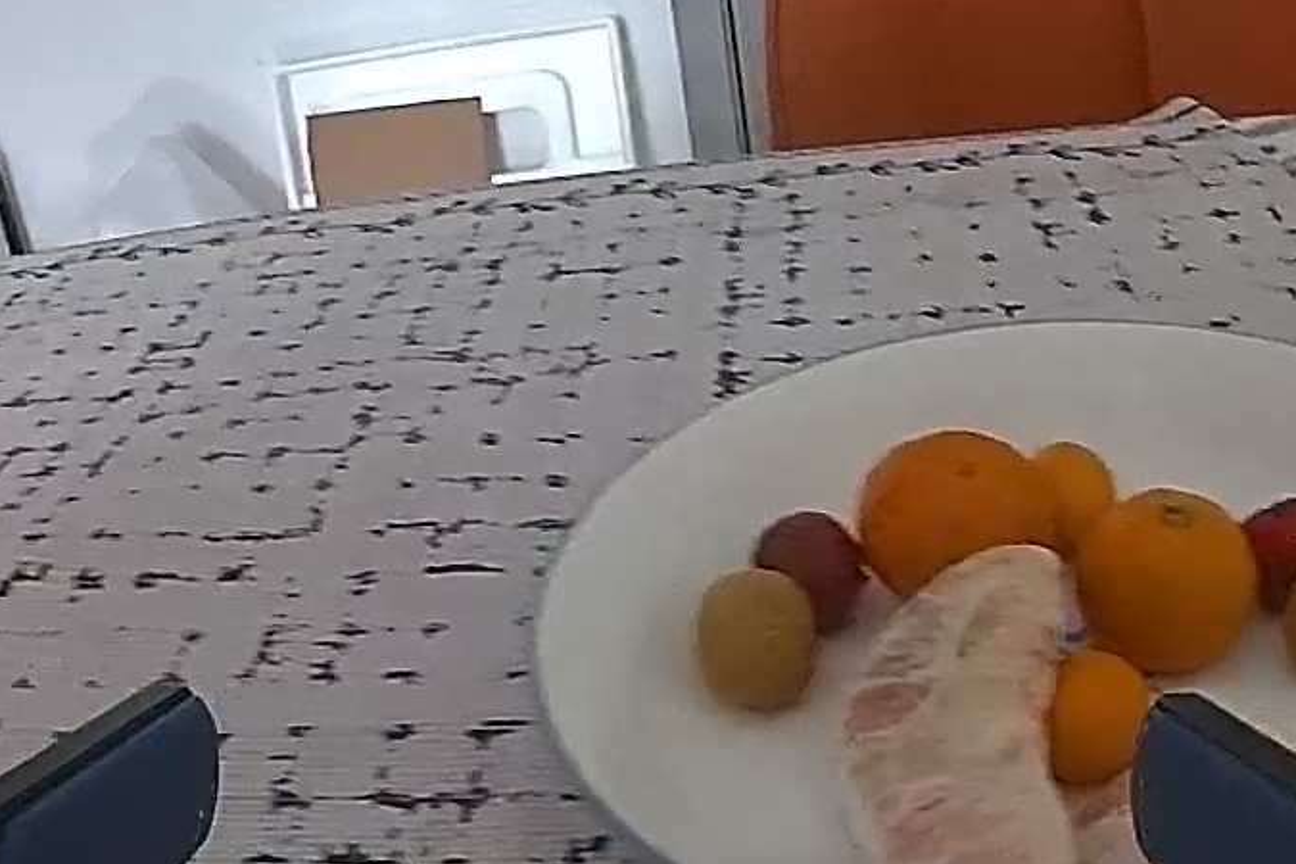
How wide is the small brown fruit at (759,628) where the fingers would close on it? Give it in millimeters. Something like 24 mm.
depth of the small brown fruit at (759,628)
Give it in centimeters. 28.1 cm or so.
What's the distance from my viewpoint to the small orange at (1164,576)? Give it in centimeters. The small orange at (1164,576) sits about 26.6 cm away.
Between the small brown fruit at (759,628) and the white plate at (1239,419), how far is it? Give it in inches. The distance is about 5.1 in.
